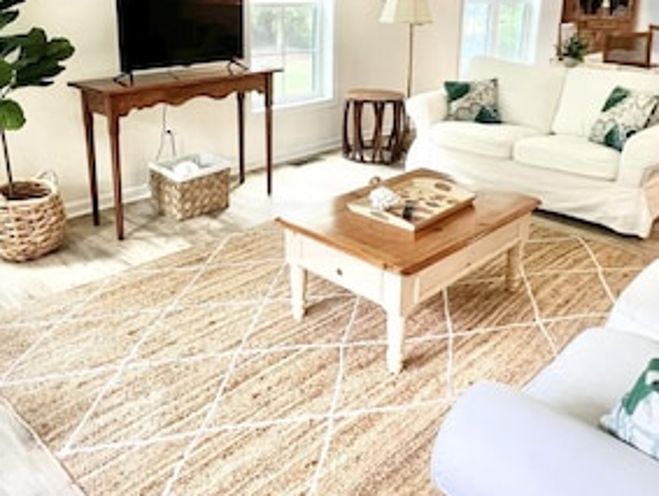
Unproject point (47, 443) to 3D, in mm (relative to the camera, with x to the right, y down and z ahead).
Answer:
(-830, 549, 1911)

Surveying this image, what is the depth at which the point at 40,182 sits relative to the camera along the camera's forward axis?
3009mm

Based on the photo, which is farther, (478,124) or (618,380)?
(478,124)

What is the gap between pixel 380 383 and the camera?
218 cm

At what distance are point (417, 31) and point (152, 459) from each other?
4.24m

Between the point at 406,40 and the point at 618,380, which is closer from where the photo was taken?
the point at 618,380

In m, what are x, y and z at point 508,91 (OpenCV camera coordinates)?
(1.19, -1.05, 3.87)

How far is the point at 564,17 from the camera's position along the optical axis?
22.5 ft

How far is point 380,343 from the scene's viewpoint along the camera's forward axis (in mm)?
2368

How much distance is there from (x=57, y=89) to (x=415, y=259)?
2207 mm

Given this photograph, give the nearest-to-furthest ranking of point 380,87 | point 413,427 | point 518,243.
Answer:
point 413,427 → point 518,243 → point 380,87

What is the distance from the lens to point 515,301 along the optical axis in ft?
8.83

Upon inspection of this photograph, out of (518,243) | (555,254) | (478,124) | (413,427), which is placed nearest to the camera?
(413,427)

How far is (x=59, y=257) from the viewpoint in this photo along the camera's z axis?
298 cm

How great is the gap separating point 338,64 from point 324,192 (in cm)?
122

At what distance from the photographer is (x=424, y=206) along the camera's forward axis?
2418 millimetres

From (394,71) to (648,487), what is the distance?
4482 mm

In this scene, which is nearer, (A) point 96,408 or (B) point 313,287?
(A) point 96,408

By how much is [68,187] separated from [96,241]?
1.46ft

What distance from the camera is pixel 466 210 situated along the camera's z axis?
246 cm

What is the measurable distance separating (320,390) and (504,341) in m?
0.77

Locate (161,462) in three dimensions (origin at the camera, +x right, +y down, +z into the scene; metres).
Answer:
(-0.48, 0.58, 1.86)

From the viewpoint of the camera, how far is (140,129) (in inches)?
139
